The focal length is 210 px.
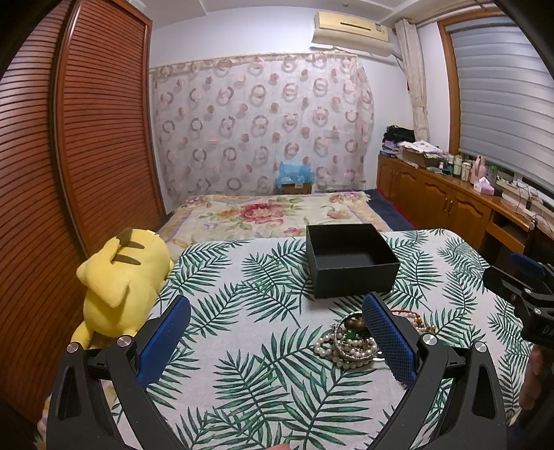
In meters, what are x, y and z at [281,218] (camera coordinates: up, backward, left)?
(0.095, -1.212, -0.026)

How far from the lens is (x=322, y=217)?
1222 millimetres

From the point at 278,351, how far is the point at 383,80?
8.583 ft

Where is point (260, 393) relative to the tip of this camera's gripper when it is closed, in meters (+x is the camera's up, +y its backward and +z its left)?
(-0.131, -0.048, 0.017)

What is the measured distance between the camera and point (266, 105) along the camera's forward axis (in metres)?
1.811

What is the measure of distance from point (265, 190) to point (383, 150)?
1.414 meters

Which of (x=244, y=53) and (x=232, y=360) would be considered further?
(x=244, y=53)

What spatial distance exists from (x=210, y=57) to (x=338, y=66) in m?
1.306

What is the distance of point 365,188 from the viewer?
86.98 inches

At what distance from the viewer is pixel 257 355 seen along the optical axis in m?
0.223

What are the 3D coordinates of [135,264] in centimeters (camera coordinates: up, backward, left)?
(-8.6, -53.0, 42.1)

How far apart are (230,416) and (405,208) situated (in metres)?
2.067

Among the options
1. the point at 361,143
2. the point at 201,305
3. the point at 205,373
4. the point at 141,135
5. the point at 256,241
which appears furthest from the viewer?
the point at 361,143

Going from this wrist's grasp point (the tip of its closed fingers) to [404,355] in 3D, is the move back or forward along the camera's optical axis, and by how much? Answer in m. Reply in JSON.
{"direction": "back", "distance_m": 0.069}

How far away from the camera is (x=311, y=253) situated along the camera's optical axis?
31.9 centimetres

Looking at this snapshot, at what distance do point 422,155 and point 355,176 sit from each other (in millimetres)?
862

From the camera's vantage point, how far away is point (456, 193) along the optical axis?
108.1 cm

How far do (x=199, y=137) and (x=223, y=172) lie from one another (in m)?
0.454

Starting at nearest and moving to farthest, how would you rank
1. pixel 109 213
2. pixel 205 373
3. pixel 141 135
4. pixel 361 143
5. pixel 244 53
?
pixel 205 373 → pixel 109 213 → pixel 141 135 → pixel 244 53 → pixel 361 143

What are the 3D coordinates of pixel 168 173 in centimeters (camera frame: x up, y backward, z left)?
(67.2, -202.0, 116.7)

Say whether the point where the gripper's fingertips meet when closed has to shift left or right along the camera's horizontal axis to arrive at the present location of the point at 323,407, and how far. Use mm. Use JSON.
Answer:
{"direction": "right", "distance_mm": 47}

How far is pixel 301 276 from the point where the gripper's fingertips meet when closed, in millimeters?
221

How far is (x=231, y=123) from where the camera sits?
1866 mm

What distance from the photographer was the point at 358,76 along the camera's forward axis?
1.655m

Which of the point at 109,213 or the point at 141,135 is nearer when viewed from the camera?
the point at 109,213

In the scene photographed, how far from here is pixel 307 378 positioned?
0.192 metres

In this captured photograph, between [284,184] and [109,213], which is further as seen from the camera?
[284,184]
